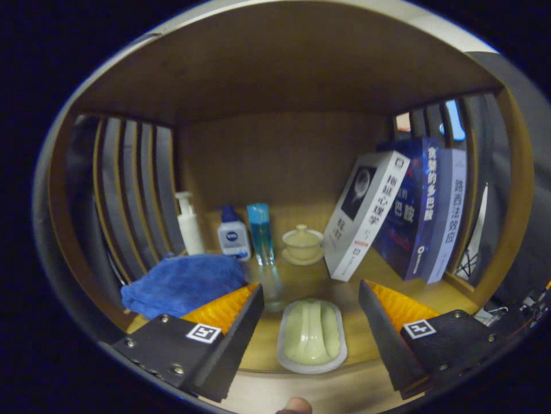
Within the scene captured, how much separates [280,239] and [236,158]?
0.781 feet

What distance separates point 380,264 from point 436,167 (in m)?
0.231

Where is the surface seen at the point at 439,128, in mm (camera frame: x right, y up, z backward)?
(261, 160, -197)

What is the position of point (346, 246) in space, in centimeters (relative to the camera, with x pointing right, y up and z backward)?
(10.8, -6.9, -26.7)

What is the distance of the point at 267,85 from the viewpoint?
0.768 feet

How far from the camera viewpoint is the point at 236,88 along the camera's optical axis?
0.770 ft

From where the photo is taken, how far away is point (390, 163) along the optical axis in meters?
0.224

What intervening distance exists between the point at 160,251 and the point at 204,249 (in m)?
0.103

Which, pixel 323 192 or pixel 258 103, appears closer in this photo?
pixel 258 103

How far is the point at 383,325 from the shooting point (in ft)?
0.227

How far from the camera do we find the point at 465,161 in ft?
0.495

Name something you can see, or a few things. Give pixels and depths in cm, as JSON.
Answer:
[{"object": "white pump bottle", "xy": [189, 224], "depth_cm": 35.9}, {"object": "saucer", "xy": [302, 262], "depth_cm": 33.7}, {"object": "tall blue bottle", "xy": [260, 233], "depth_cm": 35.0}, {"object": "pale green oblong dish", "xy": [311, 335], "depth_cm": 13.0}, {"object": "blue cap", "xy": [228, 215], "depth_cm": 36.9}, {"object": "crumpled blue cloth", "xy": [184, 284], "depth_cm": 22.3}]

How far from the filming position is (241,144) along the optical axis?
15.60 inches

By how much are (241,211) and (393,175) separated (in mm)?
326

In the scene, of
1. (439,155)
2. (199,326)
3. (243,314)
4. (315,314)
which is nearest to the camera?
(199,326)

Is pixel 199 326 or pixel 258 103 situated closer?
pixel 199 326

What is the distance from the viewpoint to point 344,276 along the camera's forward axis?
0.271m

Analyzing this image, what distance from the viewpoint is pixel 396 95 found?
0.721ft
